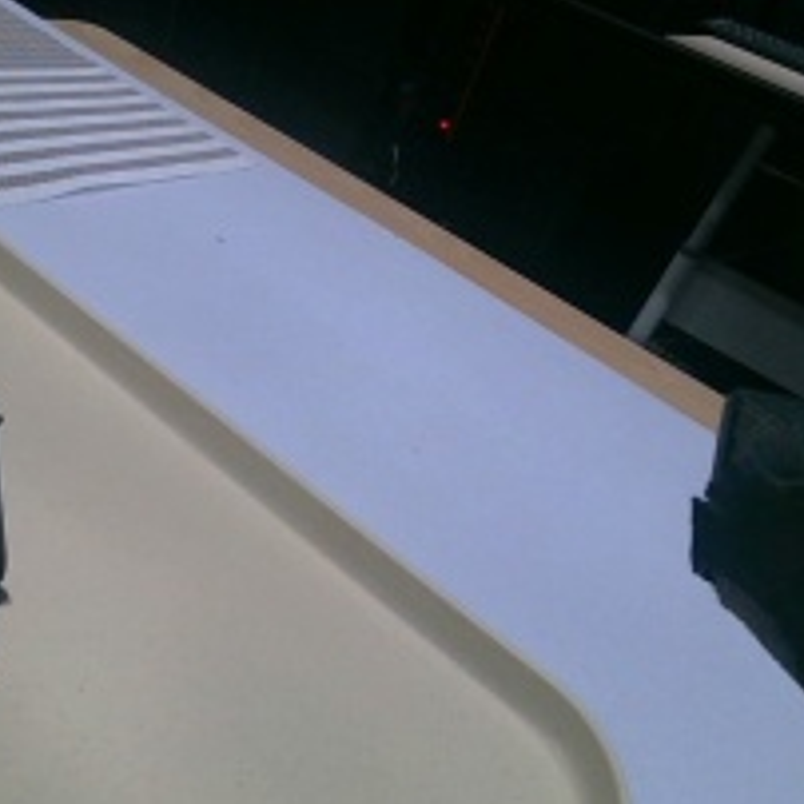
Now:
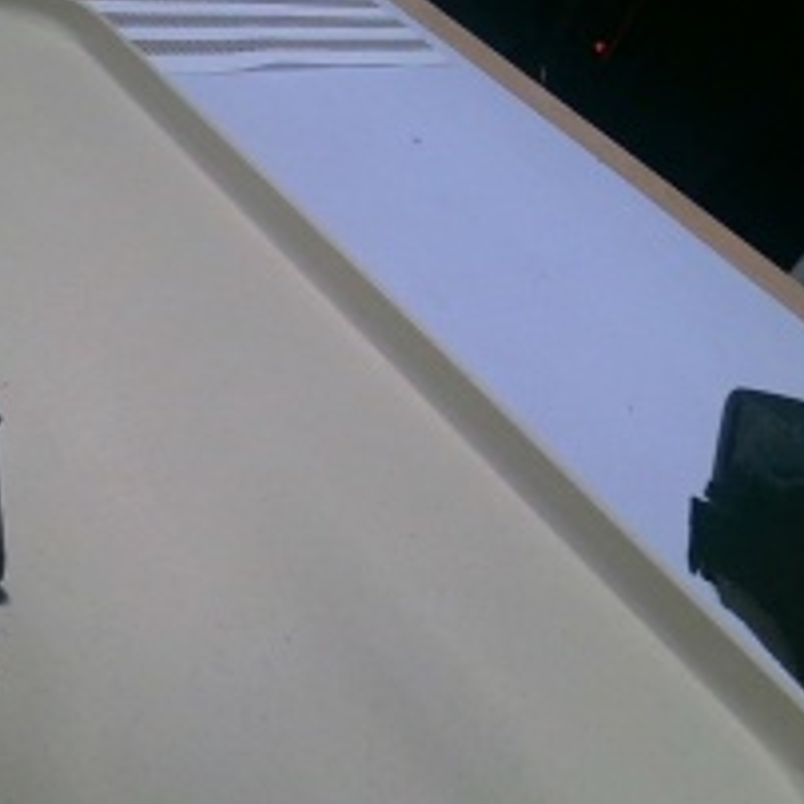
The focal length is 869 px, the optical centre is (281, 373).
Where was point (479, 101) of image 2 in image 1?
[284, 198]
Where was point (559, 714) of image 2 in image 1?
[337, 723]
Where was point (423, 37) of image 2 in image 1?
[231, 146]
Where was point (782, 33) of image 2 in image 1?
[597, 97]
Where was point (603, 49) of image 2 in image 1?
[447, 126]
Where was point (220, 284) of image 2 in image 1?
[26, 393]
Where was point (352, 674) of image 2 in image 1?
[142, 714]
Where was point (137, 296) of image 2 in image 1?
out of view
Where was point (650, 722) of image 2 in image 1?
[422, 718]
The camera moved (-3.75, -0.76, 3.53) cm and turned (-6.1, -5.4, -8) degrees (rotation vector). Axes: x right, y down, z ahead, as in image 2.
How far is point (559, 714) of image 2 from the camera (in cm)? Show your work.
Match in image 1: (337, 723)
Lens distortion: small
Corrected for the turn = (337, 723) rotated by (6.1, 5.4, 8) degrees = (374, 632)
Parallax in x = 374 - 559 = -185 px
Pixels from centre = 374 - 281 = 93 px
Depth = (focal length * move right - pixels from centre * move ahead) / parallax = (869 * (-3.75) - 93 * 3.53) / (-185) = (-3258.75 - 328.29) / (-185) = -3587.04 / (-185) = 19.4 cm
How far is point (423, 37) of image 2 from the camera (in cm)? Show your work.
Match in image 1: (231, 146)
Lens distortion: small
Corrected for the turn = (231, 146) rotated by (6.1, 5.4, 8) degrees = (352, 45)
Parallax in x = 352 - 423 = -71 px
Pixels from centre = 352 - 281 = 71 px
Depth = (focal length * move right - pixels from centre * move ahead) / parallax = (869 * (-3.75) - 71 * 3.53) / (-71) = (-3258.75 - 250.63) / (-71) = -3509.38 / (-71) = 49.4 cm
